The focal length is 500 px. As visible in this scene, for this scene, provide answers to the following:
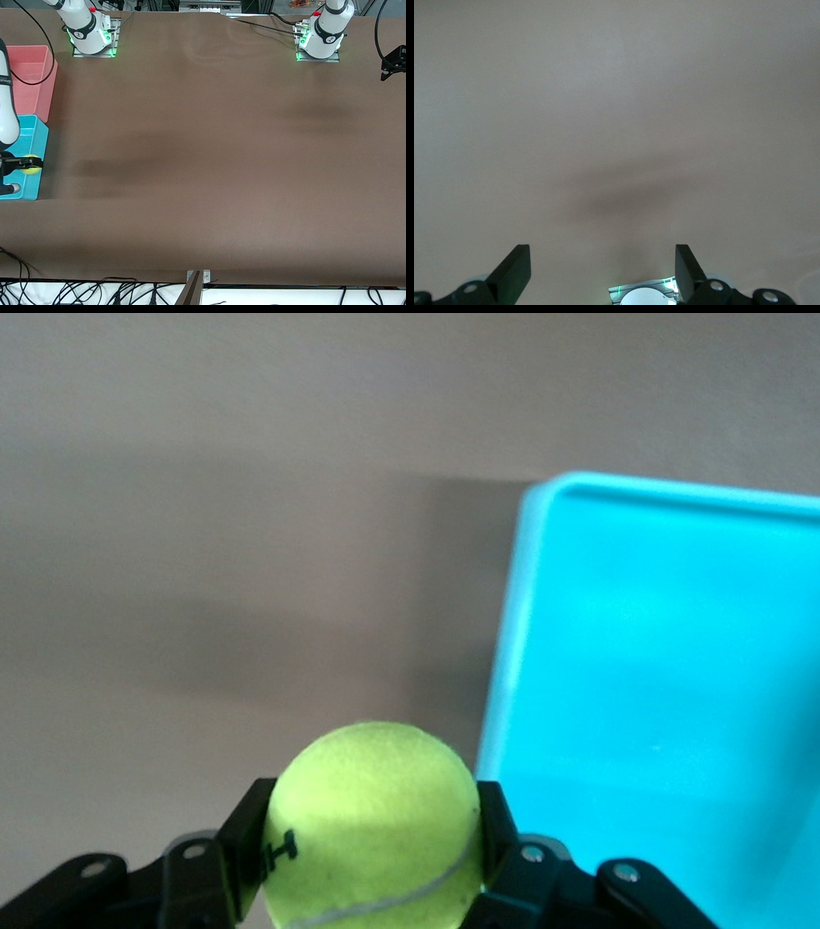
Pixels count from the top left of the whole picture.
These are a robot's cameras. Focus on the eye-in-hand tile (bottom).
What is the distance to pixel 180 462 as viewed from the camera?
0.28m

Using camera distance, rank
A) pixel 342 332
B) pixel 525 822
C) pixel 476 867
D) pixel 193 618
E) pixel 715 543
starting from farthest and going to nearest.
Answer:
pixel 525 822 → pixel 193 618 → pixel 715 543 → pixel 342 332 → pixel 476 867

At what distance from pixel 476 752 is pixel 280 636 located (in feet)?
0.49

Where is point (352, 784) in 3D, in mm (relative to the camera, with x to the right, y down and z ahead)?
(-15, 39, 121)

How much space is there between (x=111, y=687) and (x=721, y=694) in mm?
401

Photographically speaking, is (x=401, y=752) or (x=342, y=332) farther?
(x=342, y=332)

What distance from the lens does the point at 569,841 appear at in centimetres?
36.0

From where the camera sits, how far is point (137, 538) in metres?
0.30

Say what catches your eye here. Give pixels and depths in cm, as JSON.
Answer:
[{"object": "blue bin", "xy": [654, 697], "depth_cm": 31.7}, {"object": "ball", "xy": [372, 818], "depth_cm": 11.5}]

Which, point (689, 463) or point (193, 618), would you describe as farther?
point (193, 618)

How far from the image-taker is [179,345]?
26.1 cm

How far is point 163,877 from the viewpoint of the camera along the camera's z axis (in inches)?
4.13

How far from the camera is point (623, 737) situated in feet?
1.08

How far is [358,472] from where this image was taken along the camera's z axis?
278 mm

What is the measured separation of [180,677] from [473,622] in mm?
195

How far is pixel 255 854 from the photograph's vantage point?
5.16 inches

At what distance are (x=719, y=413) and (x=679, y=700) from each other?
170 millimetres

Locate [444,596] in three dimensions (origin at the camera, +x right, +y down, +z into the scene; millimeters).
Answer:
(19, -16, 298)
